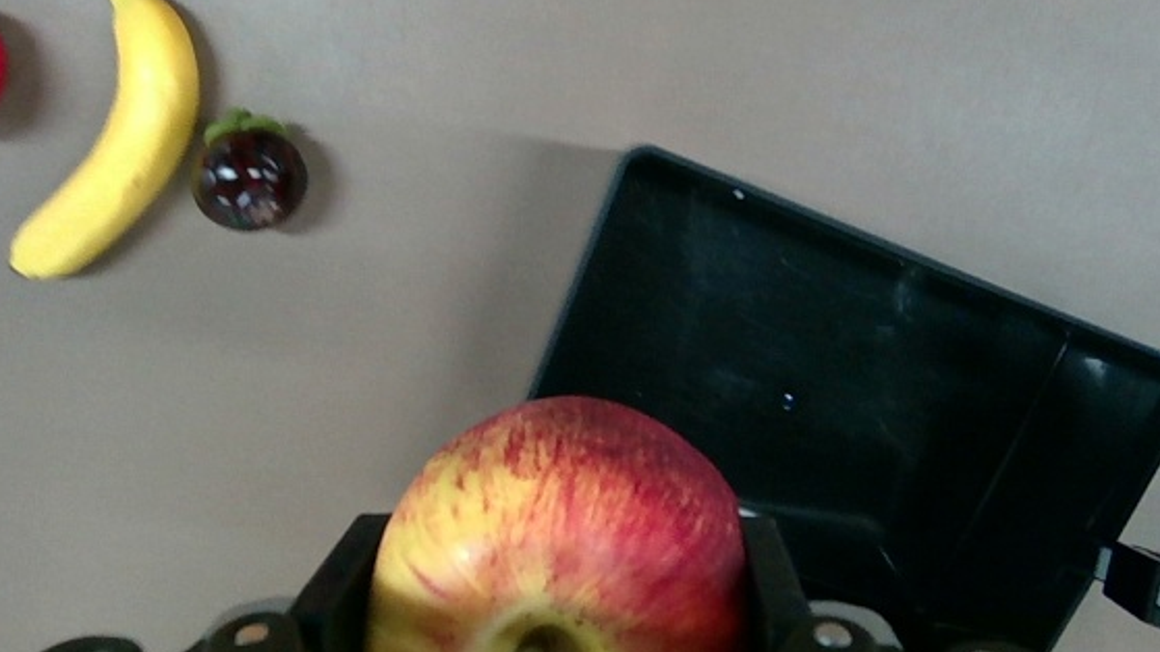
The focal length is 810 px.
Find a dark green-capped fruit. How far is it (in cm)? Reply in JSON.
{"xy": [250, 173], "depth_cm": 43.7}
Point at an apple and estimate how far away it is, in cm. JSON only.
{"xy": [559, 599], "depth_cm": 12.6}
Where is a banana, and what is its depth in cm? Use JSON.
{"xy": [135, 156], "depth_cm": 44.9}
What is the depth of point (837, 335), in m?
0.504
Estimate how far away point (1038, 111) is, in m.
0.480
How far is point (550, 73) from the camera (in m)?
0.475
